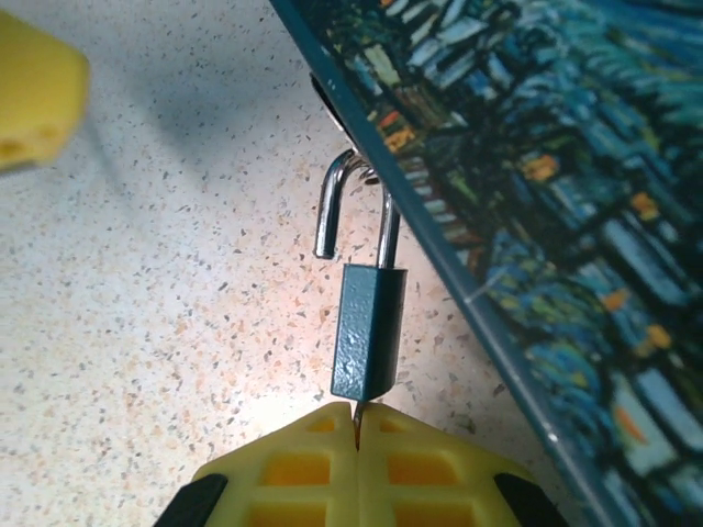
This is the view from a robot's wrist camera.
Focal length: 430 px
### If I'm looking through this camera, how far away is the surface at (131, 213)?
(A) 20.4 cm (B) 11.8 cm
(A) 20.4 cm

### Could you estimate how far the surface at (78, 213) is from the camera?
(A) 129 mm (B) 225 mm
(B) 225 mm

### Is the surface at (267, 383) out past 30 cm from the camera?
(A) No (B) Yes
(A) No

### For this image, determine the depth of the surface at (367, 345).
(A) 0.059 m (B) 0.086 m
(B) 0.086 m

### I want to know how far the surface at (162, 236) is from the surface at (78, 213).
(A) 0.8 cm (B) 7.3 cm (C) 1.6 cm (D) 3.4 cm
(B) 7.3 cm

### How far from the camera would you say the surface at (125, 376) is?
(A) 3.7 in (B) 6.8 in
(B) 6.8 in

